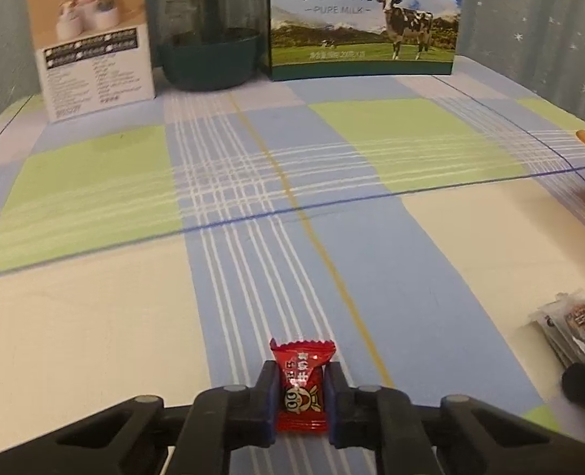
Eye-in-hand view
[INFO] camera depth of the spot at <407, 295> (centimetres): 21
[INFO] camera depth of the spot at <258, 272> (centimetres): 22
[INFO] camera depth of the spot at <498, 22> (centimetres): 70
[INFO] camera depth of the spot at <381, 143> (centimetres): 34
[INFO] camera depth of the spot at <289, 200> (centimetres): 27
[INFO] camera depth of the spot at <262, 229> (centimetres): 25
